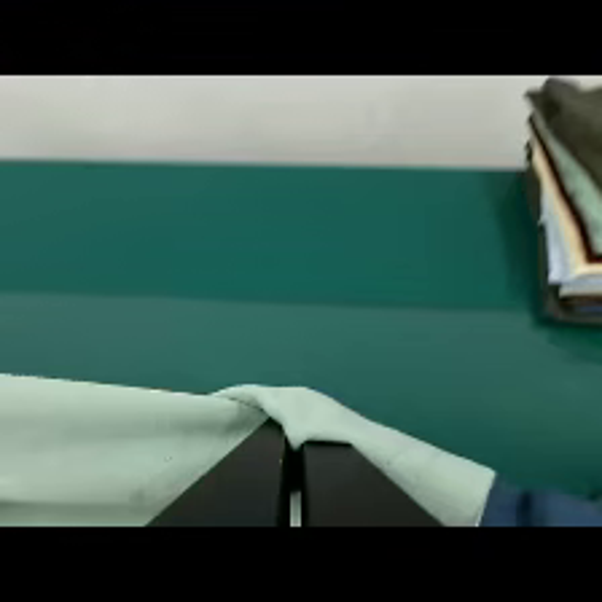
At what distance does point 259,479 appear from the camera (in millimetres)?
122

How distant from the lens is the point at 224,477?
0.403ft

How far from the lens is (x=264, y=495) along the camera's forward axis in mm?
116

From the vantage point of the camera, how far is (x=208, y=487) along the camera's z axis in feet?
0.387

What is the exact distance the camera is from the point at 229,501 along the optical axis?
0.112 m

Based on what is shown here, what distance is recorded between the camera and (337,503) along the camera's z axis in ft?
0.362

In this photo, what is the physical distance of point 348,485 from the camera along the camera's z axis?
11.8 centimetres
